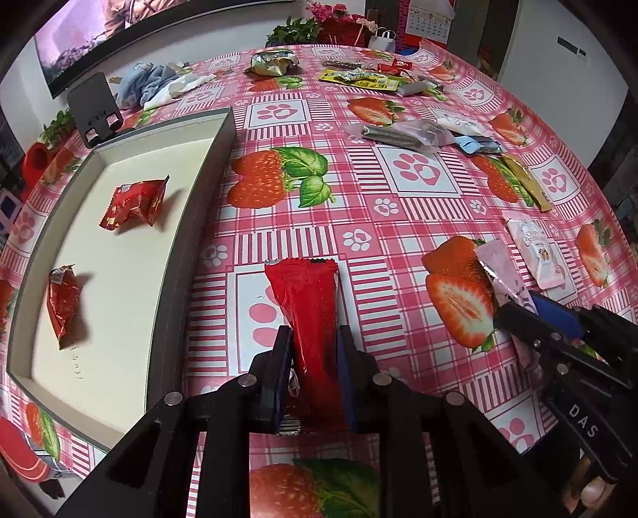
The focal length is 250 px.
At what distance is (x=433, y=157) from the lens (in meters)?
0.210

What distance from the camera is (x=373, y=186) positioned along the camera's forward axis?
0.611 feet

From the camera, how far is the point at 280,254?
157mm

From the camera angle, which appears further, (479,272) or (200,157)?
(200,157)

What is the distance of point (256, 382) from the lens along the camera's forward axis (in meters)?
0.076

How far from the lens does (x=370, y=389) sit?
74 mm

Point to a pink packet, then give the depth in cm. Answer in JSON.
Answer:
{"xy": [495, 271], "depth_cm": 12.5}

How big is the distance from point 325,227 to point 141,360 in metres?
0.152

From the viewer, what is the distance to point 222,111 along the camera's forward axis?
196mm

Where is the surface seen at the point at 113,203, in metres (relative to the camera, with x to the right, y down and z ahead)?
(-0.174, -0.060, 0.155)

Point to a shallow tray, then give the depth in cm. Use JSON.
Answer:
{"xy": [207, 175], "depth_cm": 15.9}

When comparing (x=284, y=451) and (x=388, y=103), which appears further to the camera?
(x=388, y=103)

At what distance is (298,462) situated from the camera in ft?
0.326

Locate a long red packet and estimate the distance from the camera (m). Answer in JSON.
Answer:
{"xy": [309, 331], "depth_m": 0.109}

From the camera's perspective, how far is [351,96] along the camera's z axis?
27.0 cm

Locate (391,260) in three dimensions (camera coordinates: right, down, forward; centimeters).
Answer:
(5.1, -0.8, 15.5)

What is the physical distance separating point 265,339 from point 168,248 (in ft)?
0.321

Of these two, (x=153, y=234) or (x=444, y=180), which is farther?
(x=444, y=180)

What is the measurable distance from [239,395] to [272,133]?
0.241m

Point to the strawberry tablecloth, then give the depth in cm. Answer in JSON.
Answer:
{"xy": [399, 223], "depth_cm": 16.9}

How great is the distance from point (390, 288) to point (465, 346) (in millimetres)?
64
